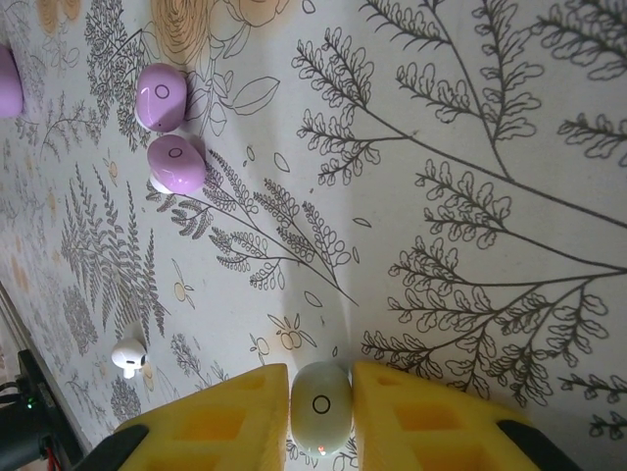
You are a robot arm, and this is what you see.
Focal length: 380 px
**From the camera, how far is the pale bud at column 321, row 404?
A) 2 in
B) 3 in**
B

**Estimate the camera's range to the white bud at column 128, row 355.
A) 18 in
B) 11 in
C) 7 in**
C

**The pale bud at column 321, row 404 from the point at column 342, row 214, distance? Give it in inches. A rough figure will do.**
2 in.

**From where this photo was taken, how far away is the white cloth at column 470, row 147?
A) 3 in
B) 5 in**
A

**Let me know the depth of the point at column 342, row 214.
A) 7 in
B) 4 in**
B

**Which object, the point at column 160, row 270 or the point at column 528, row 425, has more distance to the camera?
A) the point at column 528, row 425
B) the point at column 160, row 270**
B

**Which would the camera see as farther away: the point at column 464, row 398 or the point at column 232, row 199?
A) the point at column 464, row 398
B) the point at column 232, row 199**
B

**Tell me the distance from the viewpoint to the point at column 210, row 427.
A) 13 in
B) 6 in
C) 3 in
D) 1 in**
C

